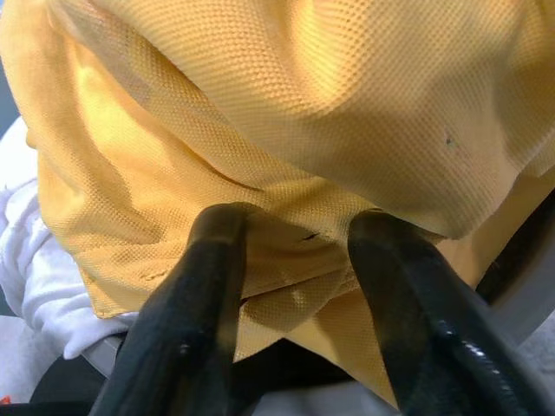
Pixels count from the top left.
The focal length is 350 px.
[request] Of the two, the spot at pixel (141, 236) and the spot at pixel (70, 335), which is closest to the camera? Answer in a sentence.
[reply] In this photo, of the spot at pixel (141, 236) and the spot at pixel (70, 335), the one closer to the camera is the spot at pixel (141, 236).
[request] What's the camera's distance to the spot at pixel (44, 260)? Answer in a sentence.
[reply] Measured from the camera, the spot at pixel (44, 260) is 185 mm away.
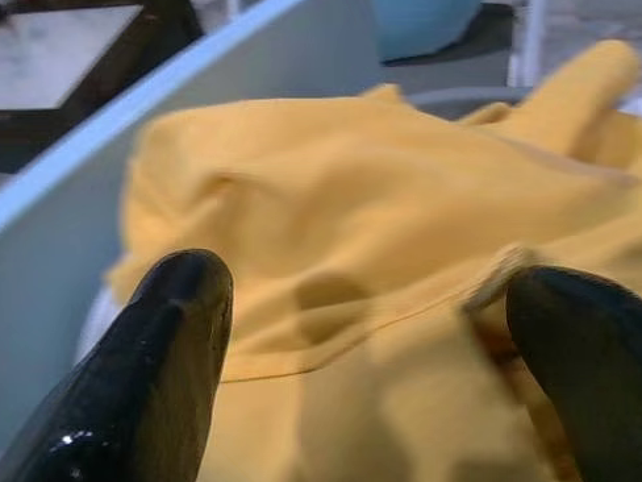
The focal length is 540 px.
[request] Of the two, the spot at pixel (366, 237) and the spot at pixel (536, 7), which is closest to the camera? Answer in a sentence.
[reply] In this photo, of the spot at pixel (366, 237) and the spot at pixel (536, 7), the one closer to the camera is the spot at pixel (366, 237).
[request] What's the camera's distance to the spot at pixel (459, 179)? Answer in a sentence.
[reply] Measured from the camera, the spot at pixel (459, 179) is 149 mm away.
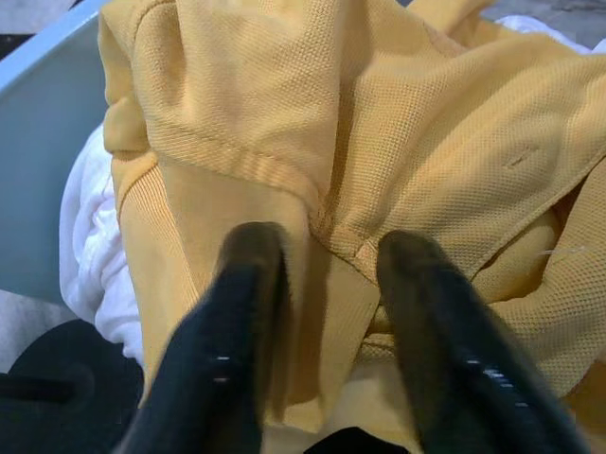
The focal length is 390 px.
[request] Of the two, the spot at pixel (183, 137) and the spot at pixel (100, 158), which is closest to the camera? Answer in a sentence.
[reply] In this photo, of the spot at pixel (183, 137) and the spot at pixel (100, 158), the one closer to the camera is the spot at pixel (183, 137).
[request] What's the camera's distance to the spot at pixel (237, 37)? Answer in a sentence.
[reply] Measured from the camera, the spot at pixel (237, 37) is 101 mm away.
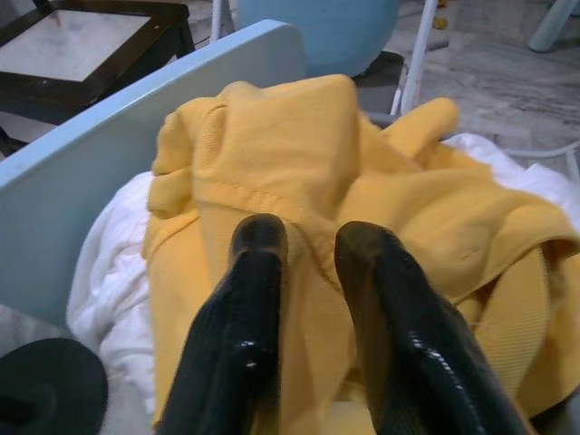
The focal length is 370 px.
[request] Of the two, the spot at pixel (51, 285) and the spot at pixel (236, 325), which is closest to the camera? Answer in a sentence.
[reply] In this photo, of the spot at pixel (51, 285) and the spot at pixel (236, 325), the one closer to the camera is the spot at pixel (236, 325).
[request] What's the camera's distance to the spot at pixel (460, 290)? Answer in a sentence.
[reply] Measured from the camera, the spot at pixel (460, 290) is 148 mm away.
